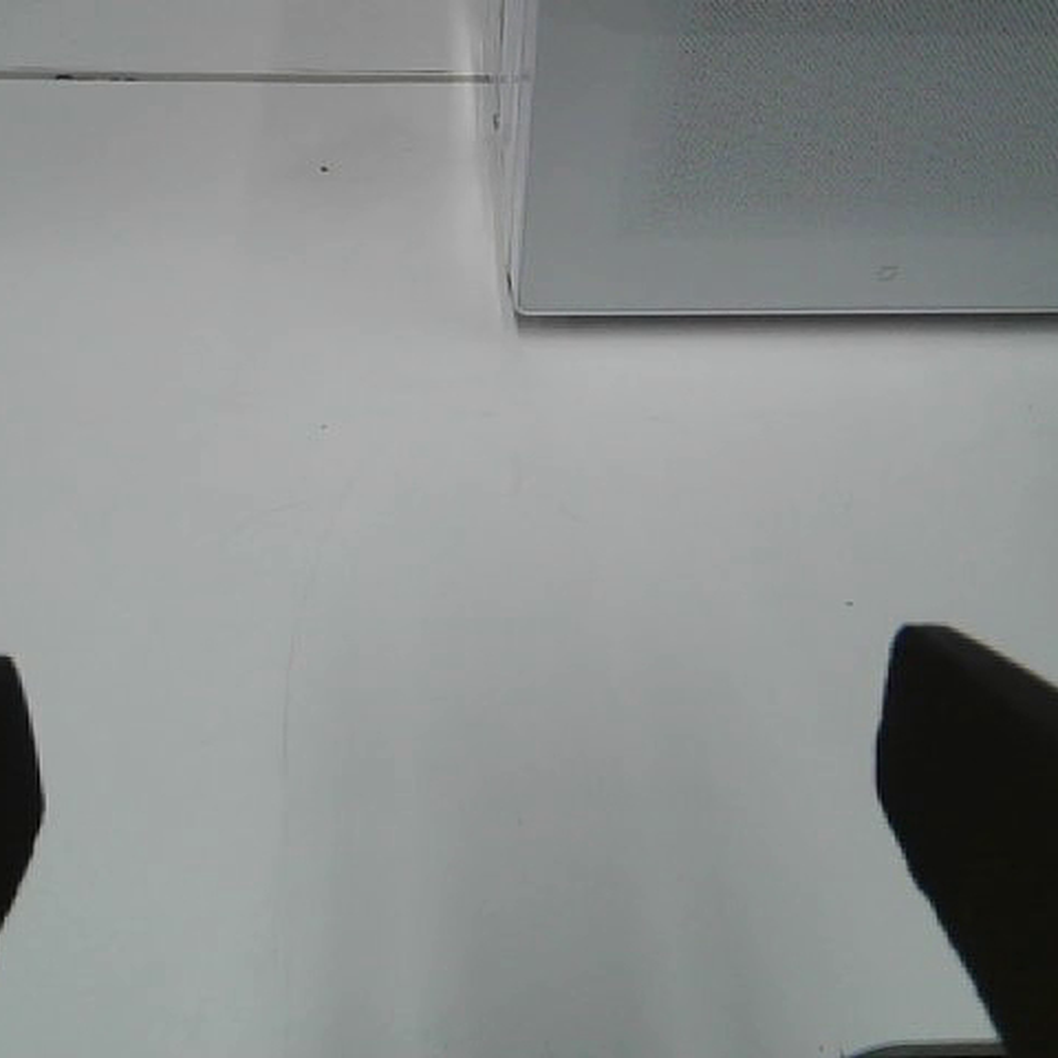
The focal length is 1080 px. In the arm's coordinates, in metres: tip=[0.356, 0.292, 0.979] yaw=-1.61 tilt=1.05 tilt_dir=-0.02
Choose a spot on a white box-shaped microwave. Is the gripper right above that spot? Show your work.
White box-shaped microwave: at (713, 155)
Spot straight below the gripper: below the image
Offset right in the image ≈ 0.107 m
Offset up in the image ≈ 0.351 m
Image right, in the arm's axes = (cos(yaw), sin(yaw)) = (cos(-1.61), sin(-1.61)) = (-0.039, -0.999)
Image up, in the arm's axes = (-sin(yaw), cos(yaw)) = (0.999, -0.039)
Move = offset right × image right + offset up × image up = 0.107 × (-0.039, -0.999) + 0.351 × (0.999, -0.039) = (0.346, -0.121) m
Target = tip + move = (0.356, 0.292) + (0.346, -0.121) = (0.702, 0.171) m
Distance to move = √(0.346² + (-0.121)²) = 0.367 m
Lined up (within 0.02 m)? 0.367 ≥ 0.02, so no
